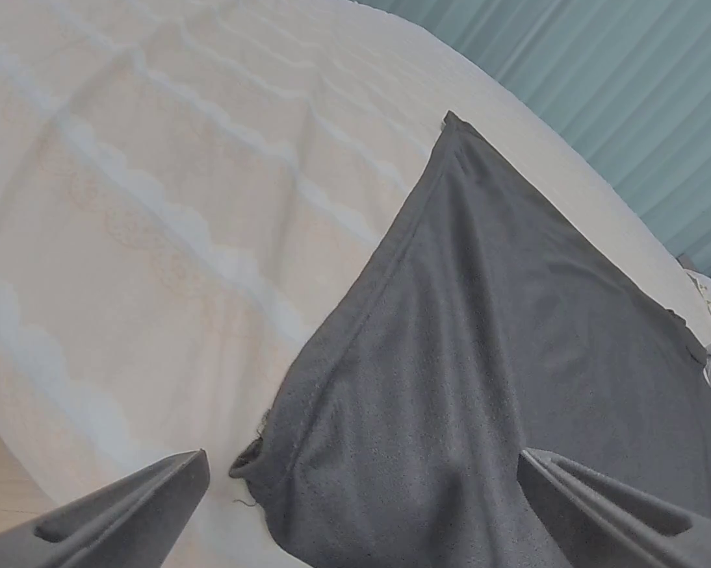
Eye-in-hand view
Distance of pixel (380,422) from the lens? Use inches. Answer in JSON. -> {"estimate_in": 5.0}
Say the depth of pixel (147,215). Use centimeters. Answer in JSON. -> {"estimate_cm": 12.8}
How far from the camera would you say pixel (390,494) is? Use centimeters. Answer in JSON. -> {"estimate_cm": 11.3}
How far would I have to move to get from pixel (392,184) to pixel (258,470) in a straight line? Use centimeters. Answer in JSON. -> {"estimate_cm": 19.7}
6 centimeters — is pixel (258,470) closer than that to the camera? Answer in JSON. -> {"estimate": false}
